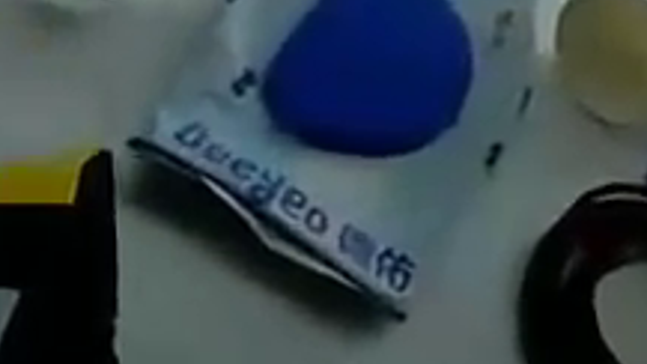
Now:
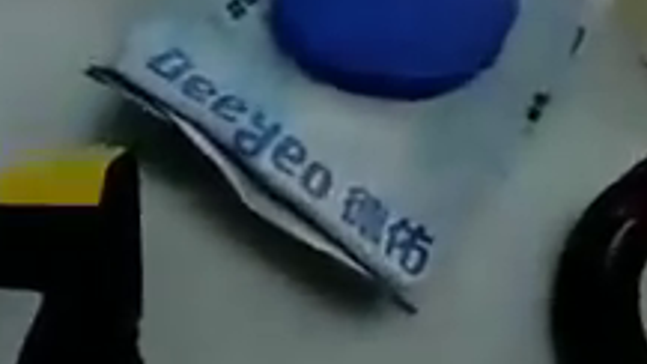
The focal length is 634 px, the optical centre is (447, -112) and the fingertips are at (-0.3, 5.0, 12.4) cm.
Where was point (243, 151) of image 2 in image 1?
[257, 200]
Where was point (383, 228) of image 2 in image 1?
[372, 256]
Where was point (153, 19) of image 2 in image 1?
[174, 100]
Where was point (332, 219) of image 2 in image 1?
[331, 250]
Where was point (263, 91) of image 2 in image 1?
[268, 153]
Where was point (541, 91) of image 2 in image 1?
[496, 142]
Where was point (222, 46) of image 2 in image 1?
[231, 119]
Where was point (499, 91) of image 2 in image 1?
[461, 144]
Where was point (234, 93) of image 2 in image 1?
[245, 156]
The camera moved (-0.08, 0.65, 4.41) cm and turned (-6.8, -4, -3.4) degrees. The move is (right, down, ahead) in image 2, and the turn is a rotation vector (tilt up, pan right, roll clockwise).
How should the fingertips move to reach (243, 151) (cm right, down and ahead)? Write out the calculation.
Match in image 1: (257, 200)
Lens distortion: too large to triangulate
Estimated depth ≈ 13.8 cm
Right of the camera ≈ -4.9 cm
Down from the camera ≈ 6.3 cm
Offset = (right, down, depth) − fingertips = (-4.9, 6.3, 13.8) − (-0.3, 5.0, 12.4) = (-4.6, 1.3, 1.4) cm
Between the fingers? maybe
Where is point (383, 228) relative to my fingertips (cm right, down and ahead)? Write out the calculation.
Match in image 1: (372, 256)
Lens distortion: too large to triangulate
Estimated depth ≈ 14.9 cm
Right of the camera ≈ -1.7 cm
Down from the camera ≈ 8.9 cm
Offset = (right, down, depth) − fingertips = (-1.7, 8.9, 14.9) − (-0.3, 5.0, 12.4) = (-1.4, 3.9, 2.5) cm
Between the fingers? no
